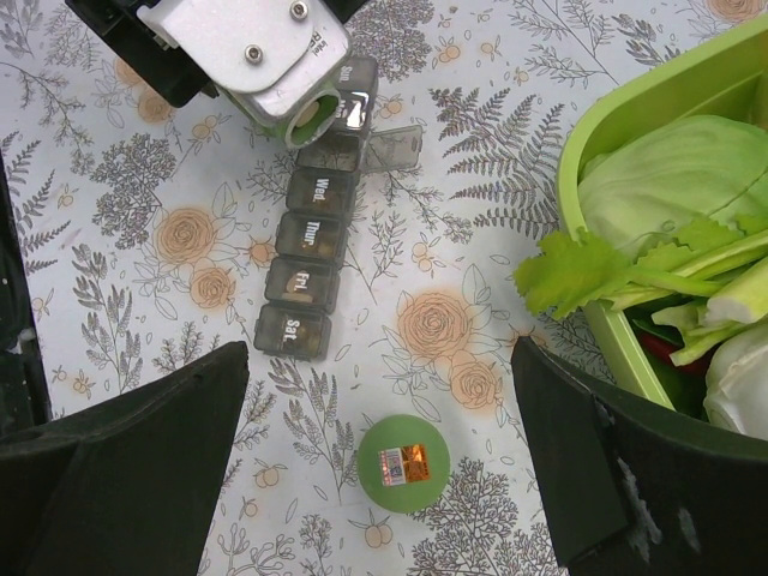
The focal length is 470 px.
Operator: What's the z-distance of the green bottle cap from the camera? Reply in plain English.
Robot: Depth: 24.8 cm.
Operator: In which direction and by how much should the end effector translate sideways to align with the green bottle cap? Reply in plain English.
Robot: 1.1 cm to the right.
